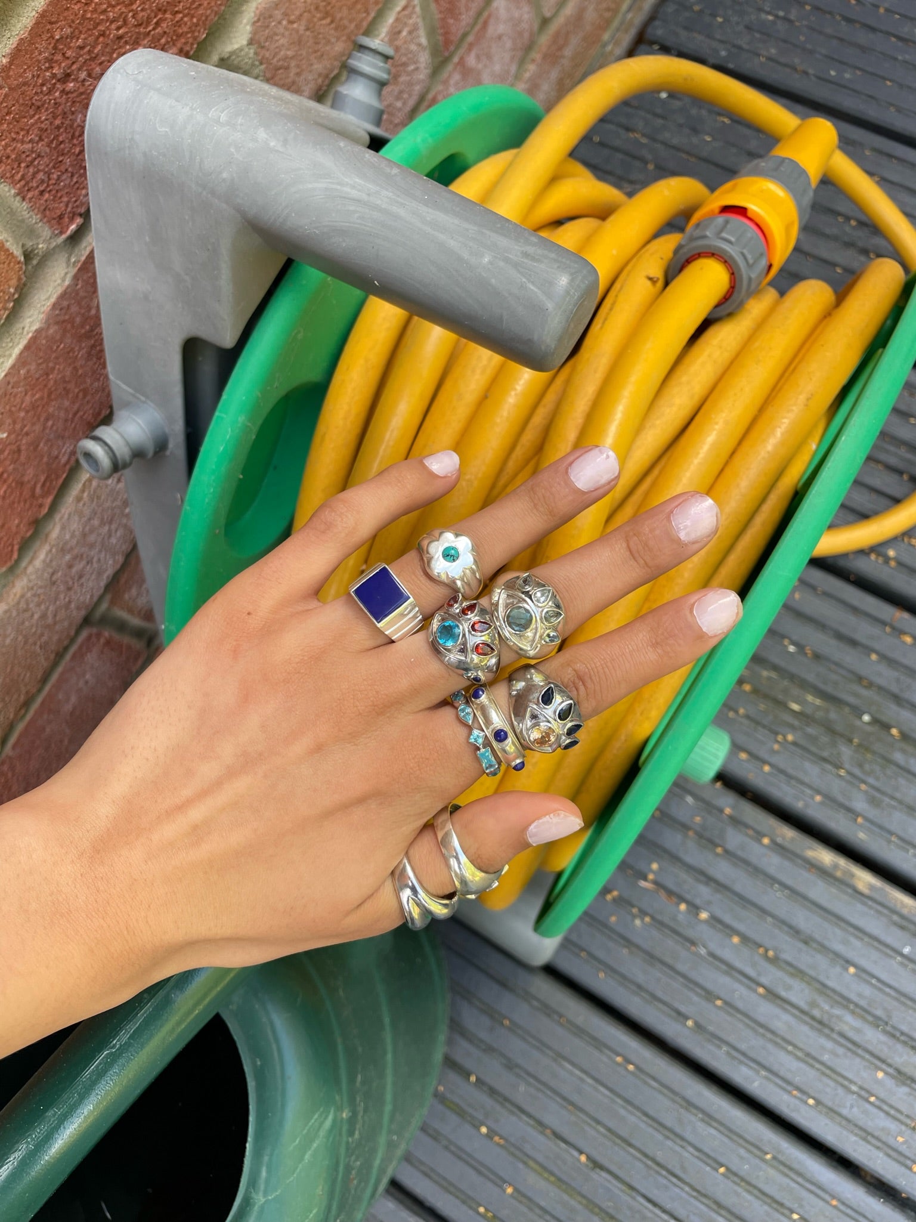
depth of the chunky silver ring seen at (528, 615)
A. 33.4 cm
B. 67.2 cm
C. 16.6 cm
D. 135.4 cm
Answer:
A. 33.4 cm
Quick one: depth of the blue stone ring seen at (466, 638)?
A. 33.2 cm
B. 56.3 cm
Answer:
A. 33.2 cm
Which one's nearer, the surface at (34, 553) or the surface at (142, 890)?
A. the surface at (34, 553)
B. the surface at (142, 890)
Answer:
B. the surface at (142, 890)
Could you tell me how far apart the plain silver band ring seen at (462, 862) and the surface at (142, 890) really are?
A. 4.1 cm
B. 2.0 cm
C. 8.3 cm
D. 1.0 cm
Answer:
C. 8.3 cm
How far away does the plain silver band ring seen at (462, 862) sit from the point where this was shot?
A. 313.7 cm
B. 34.4 cm
C. 150.2 cm
D. 71.9 cm
Answer:
B. 34.4 cm
Estimate how far from the lens the hose quick-release fitting seen at (758, 214) is.
A. 37.5 cm
B. 19.2 cm
C. 9.9 cm
D. 5.1 cm
Answer:
A. 37.5 cm
How far off is the chunky silver ring seen at (528, 615) from the hose quick-release fitting seen at (758, 214)?
A. 28.9 cm
B. 14.1 cm
Answer:
B. 14.1 cm
what's the real distance the blue stone ring seen at (466, 638) to the surface at (9, 121)
A. 12.9 cm
B. 18.4 cm
Answer:
B. 18.4 cm
